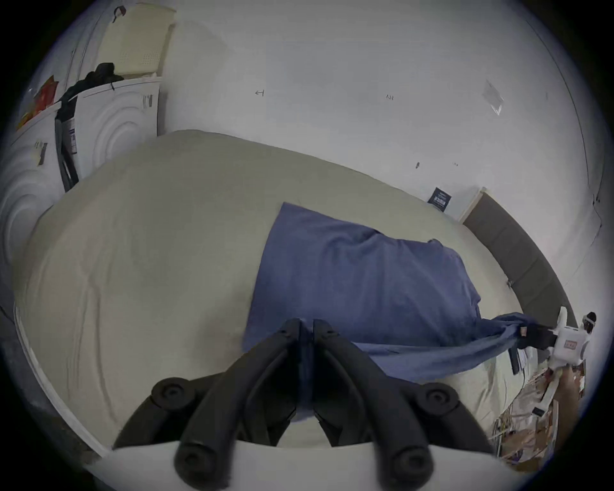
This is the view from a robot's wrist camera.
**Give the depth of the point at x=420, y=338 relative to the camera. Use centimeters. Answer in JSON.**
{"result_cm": 25.5}

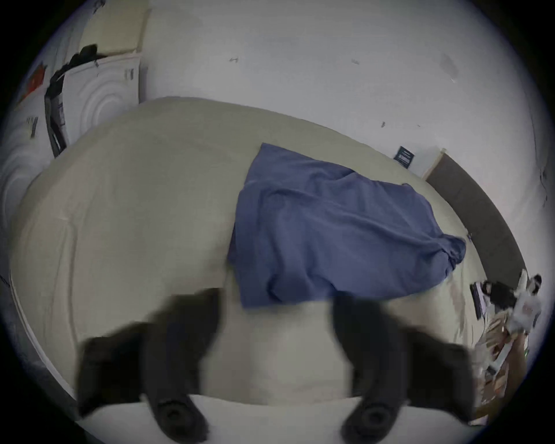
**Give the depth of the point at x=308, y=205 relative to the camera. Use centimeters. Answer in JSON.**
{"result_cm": 25.9}

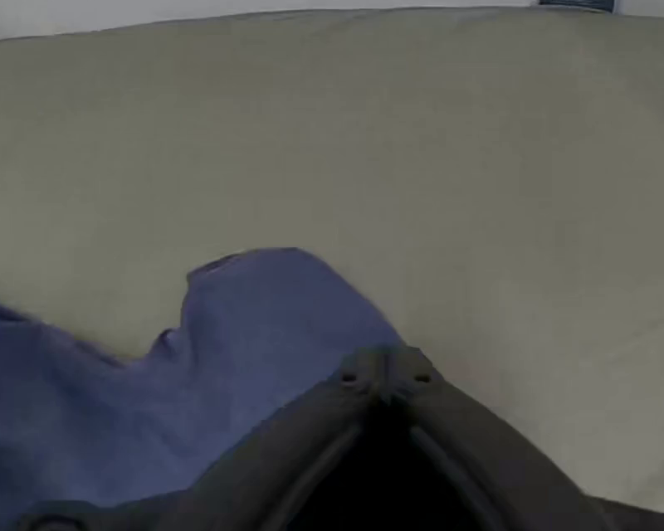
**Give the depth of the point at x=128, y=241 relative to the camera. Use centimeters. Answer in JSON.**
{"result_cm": 43.4}

